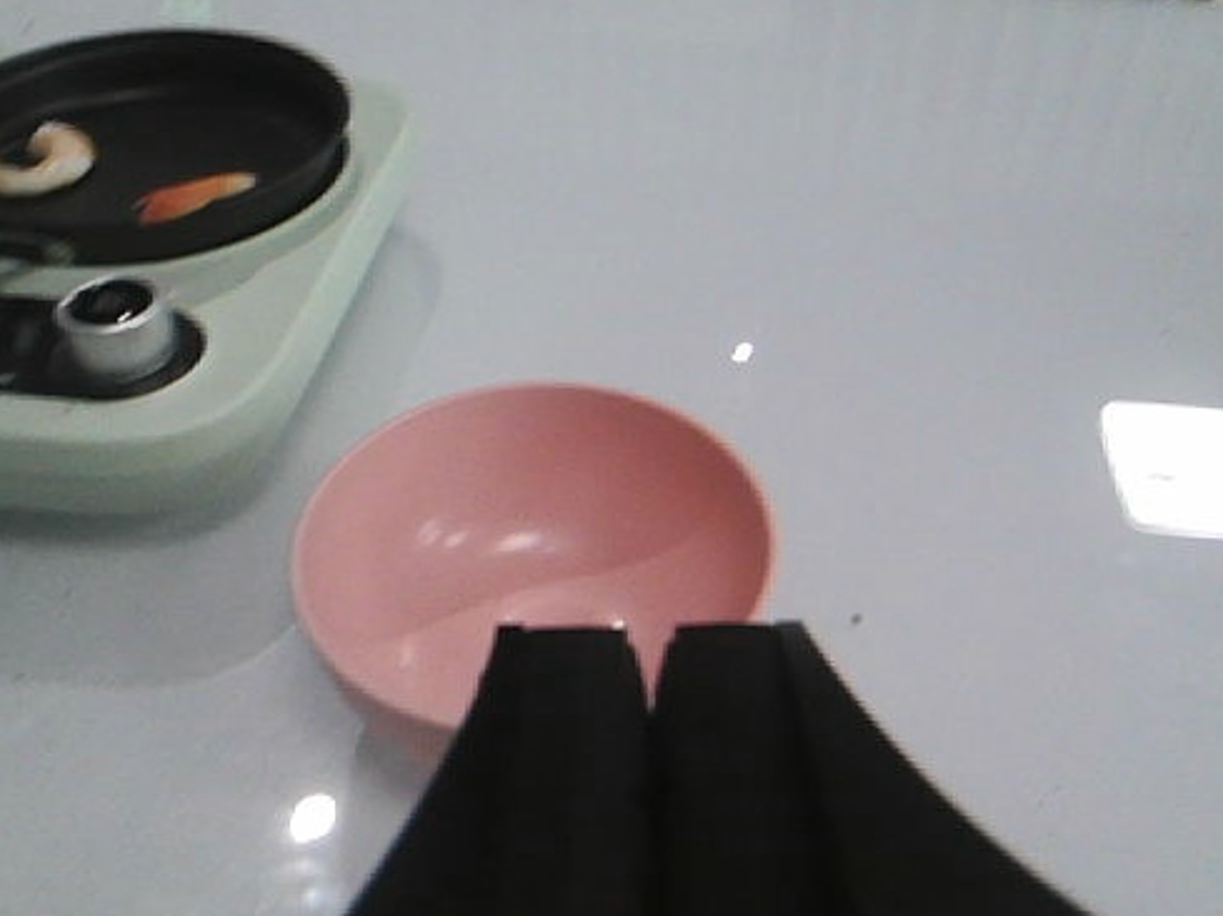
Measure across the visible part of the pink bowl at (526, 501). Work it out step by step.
Physical size ≈ 13.5 cm
Edges: (293, 591), (765, 499)
Size in pixels = √((765 − 293)² + (591 − 499)²) = 481 px
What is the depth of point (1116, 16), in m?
0.826
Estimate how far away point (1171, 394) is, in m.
0.502
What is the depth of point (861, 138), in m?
0.676
